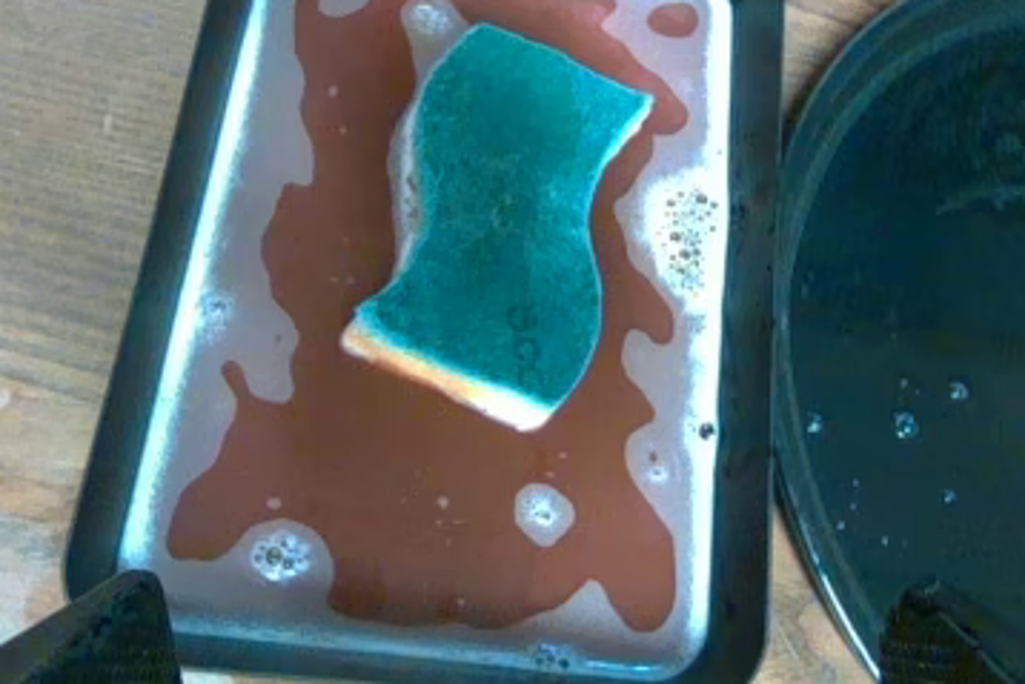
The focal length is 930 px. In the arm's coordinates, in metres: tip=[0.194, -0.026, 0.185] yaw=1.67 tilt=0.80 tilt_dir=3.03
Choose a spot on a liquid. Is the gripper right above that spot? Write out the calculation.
Liquid: pixel (470, 528)
Going straight down, the gripper lands at: (388, 611)
Offset right in the image ≈ 0.023 m
Offset up in the image ≈ 0.024 m
Image right, in the arm's axes = (cos(yaw), sin(yaw)) = (cos(1.67), sin(1.67)) = (-0.099, 0.995)
Image up, in the arm's axes = (-sin(yaw), cos(yaw)) = (-0.995, -0.099)
Move = offset right × image right + offset up × image up = 0.023 × (-0.099, 0.995) + 0.024 × (-0.995, -0.099) = (-0.026, 0.021) m
Target = tip + move = (0.194, -0.026) + (-0.026, 0.021) = (0.168, -0.005) m
Distance to move = √((-0.026)² + 0.021²) = 0.033 m
Lined up (within 0.02 m)? 0.033 ≥ 0.02, so no
